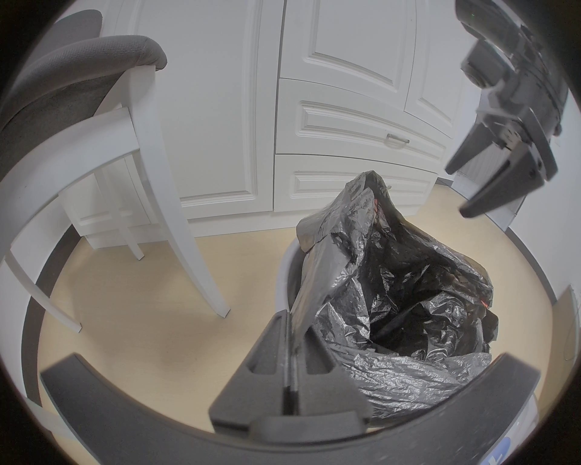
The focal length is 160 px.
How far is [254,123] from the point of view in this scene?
0.314m

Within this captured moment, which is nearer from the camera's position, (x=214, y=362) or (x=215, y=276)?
(x=214, y=362)

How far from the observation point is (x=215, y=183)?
1.266ft

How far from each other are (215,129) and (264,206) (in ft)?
0.830

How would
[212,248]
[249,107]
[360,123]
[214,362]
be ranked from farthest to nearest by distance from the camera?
[212,248] → [360,123] → [249,107] → [214,362]

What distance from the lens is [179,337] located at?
0.263 meters

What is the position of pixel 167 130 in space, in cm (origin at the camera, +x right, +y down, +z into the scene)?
(-28.3, -23.6, 26.2)

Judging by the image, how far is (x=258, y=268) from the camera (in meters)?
0.431

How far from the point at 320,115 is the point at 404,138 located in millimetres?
315

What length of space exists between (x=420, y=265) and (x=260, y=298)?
1.098 feet

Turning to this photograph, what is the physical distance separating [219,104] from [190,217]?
321mm

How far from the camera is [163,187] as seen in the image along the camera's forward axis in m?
0.124

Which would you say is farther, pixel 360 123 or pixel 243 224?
pixel 243 224

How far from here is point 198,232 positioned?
483 mm

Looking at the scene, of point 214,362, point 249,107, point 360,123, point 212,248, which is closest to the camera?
point 214,362

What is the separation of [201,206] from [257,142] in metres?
0.238

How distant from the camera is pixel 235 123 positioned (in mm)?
304

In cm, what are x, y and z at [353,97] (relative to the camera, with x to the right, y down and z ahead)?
(16.2, -34.8, 30.8)

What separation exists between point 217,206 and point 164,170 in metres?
0.325

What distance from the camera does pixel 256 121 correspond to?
1.022 feet

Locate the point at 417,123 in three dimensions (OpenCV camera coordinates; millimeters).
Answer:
(438, -377, 375)

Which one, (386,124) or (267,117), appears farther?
(386,124)

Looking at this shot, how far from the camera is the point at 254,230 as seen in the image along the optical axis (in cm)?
53.7
